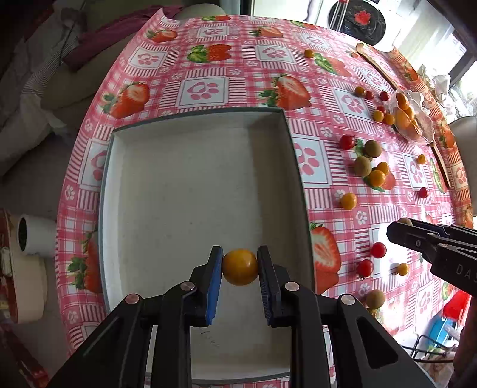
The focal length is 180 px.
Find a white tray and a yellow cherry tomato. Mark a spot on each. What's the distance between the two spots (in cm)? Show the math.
White tray: at (194, 185), depth ≈ 19.5 cm
Yellow cherry tomato: at (240, 266), depth ≈ 10.6 cm
Gap across the image ≈ 7.6 cm
Depth gap = 19.5 − 10.6 = 8.9 cm
Total distance = √(gap across the image² + depth gap²) = √(7.6² + 8.9²) = 11.7 cm
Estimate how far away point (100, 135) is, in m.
0.192
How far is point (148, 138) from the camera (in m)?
0.202
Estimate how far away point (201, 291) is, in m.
0.072
